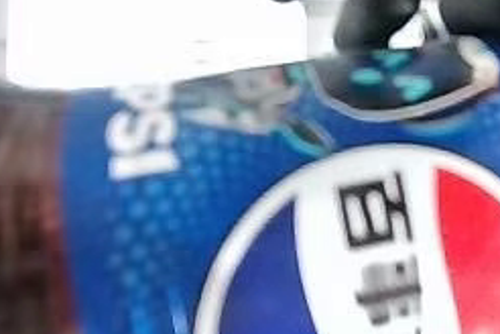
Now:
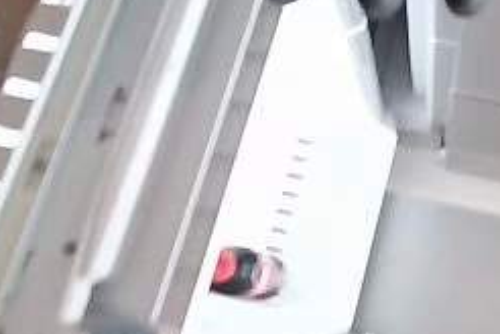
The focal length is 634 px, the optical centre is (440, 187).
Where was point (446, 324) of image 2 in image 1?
hidden
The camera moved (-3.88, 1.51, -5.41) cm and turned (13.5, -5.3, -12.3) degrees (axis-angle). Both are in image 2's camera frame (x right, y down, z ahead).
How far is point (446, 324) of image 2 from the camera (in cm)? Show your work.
In image 1: hidden, so can't triangulate
Depth by eye ≈ 99.9 cm
